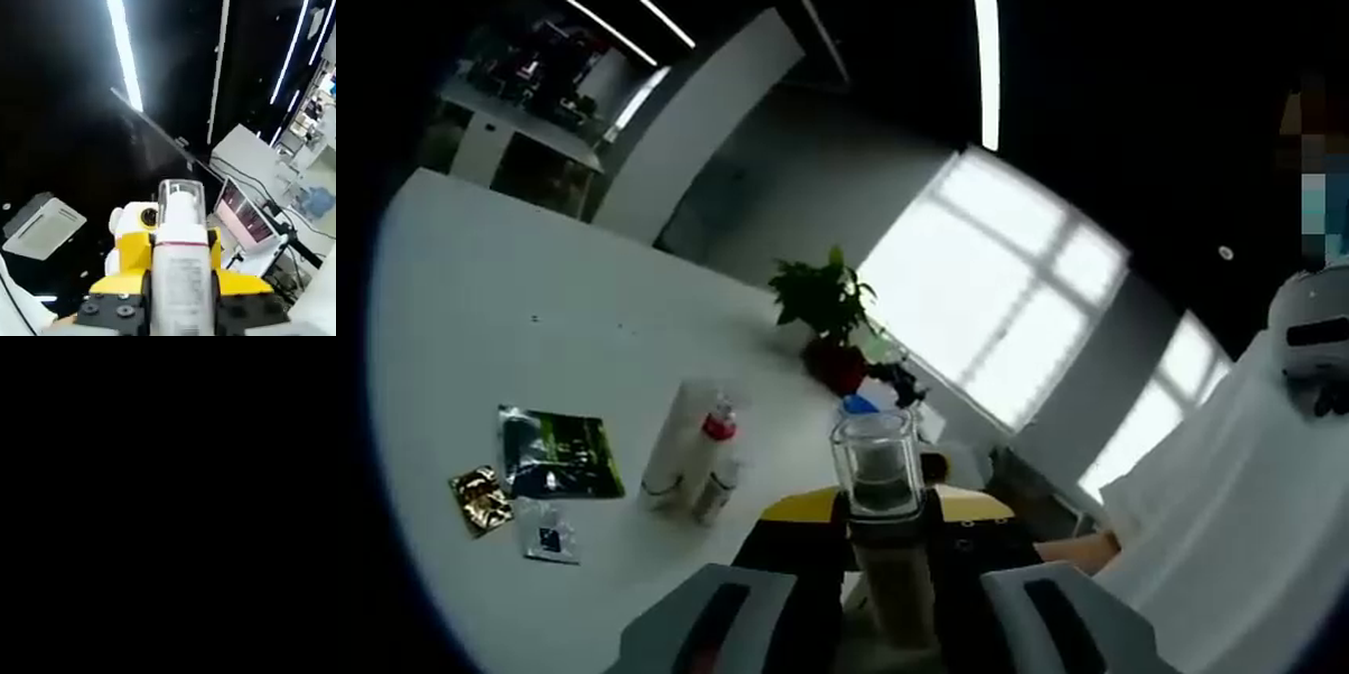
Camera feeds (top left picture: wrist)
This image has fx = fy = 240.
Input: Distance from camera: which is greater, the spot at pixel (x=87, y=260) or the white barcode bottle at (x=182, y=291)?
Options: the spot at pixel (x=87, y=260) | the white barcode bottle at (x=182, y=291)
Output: the spot at pixel (x=87, y=260)
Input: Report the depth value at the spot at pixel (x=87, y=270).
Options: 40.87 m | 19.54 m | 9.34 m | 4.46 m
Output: 4.46 m
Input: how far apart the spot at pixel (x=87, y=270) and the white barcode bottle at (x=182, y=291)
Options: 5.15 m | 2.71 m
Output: 5.15 m
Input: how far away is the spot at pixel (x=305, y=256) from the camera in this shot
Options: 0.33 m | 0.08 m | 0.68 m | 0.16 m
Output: 0.68 m
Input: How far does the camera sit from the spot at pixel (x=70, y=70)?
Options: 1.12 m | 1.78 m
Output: 1.78 m
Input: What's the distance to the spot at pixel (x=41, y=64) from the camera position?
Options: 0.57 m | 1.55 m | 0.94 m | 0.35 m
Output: 1.55 m
